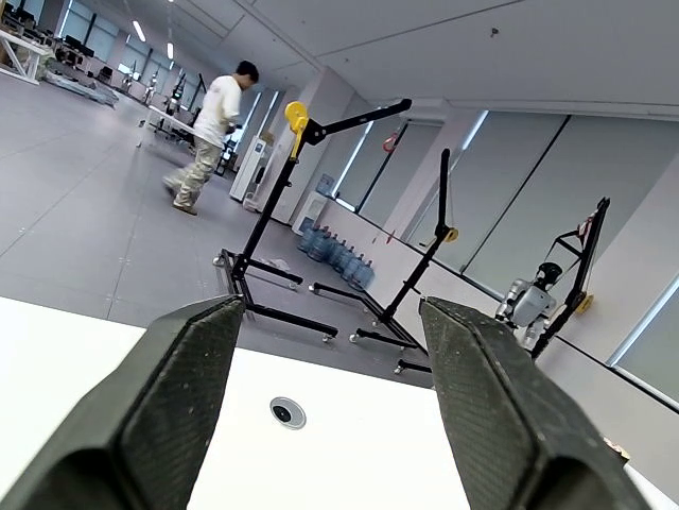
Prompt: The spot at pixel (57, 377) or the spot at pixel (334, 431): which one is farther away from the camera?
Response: The spot at pixel (334, 431).

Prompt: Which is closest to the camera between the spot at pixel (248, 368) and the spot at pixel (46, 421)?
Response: The spot at pixel (46, 421).

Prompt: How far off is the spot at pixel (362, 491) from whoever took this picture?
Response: About 40.9 centimeters.

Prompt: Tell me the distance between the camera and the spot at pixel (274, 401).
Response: About 46.8 centimeters.

